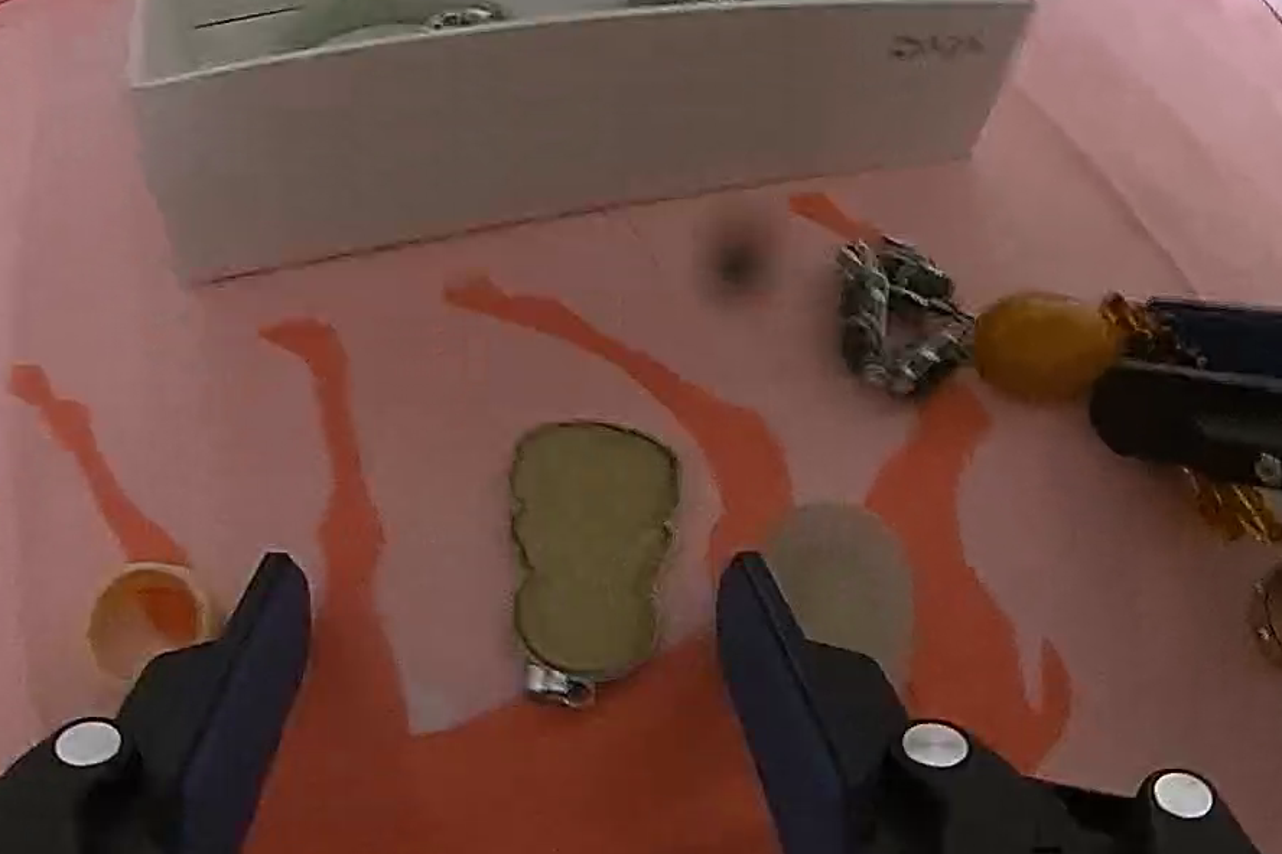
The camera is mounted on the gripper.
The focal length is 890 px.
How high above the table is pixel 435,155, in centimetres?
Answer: It's 2.0 cm up.
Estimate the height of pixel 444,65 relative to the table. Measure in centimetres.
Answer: Its height is 3.9 cm.
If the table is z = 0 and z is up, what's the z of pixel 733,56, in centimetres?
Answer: It's 3.4 cm up.
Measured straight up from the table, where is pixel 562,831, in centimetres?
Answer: It's 0.0 cm up.
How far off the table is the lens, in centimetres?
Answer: It's 12.4 cm up.
